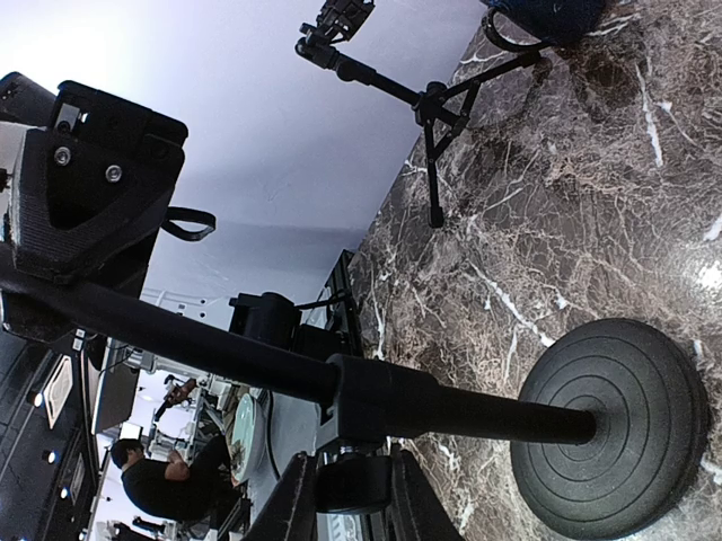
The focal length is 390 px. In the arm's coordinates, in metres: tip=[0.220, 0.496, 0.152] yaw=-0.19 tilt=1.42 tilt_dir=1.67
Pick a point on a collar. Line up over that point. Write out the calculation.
Collar: pixel (384, 400)
Spot straight below the gripper: (593, 478)
Gap right in the image ≈ 0.012 m, ignoring height (the point only appears left of the landing spot because of the viewpoint)
Gap up in the image ≈ 0.017 m
Image right, in the arm's axes = (cos(yaw), sin(yaw)) = (cos(-0.19), sin(-0.19)) = (0.982, -0.189)
Image up, in the arm's axes = (-sin(yaw), cos(yaw)) = (0.189, 0.982)
Move = gap right * image right + gap up * image up = 0.012 * (0.982, -0.189) + 0.017 * (0.189, 0.982) = (0.015, 0.014) m
New position = tip + move = (0.220, 0.496) + (0.015, 0.014) = (0.235, 0.510) m
Distance to move = sqrt(0.015^2 + 0.014^2) = 0.021 m
Already lined up (within 0.02 m)? 0.021 >= 0.02, so no
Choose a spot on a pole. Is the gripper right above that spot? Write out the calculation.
Pole: pixel (203, 344)
Spot straight below the gripper: (593, 478)
Gap right in the image ≈ 0.008 m, ignoring height (the point only appears left of the landing spot because of the viewpoint)
Gap up in the image ≈ 0.020 m
Image right, in the arm's axes = (cos(yaw), sin(yaw)) = (cos(-0.19), sin(-0.19)) = (0.982, -0.189)
Image up, in the arm's axes = (-sin(yaw), cos(yaw)) = (0.189, 0.982)
Move = gap right * image right + gap up * image up = 0.008 * (0.982, -0.189) + 0.020 * (0.189, 0.982) = (0.012, 0.018) m
New position = tip + move = (0.220, 0.496) + (0.012, 0.018) = (0.232, 0.514) m
Distance to move = sqrt(0.012^2 + 0.018^2) = 0.022 m
Lined up (within 0.02 m)? 0.022 >= 0.02, so no
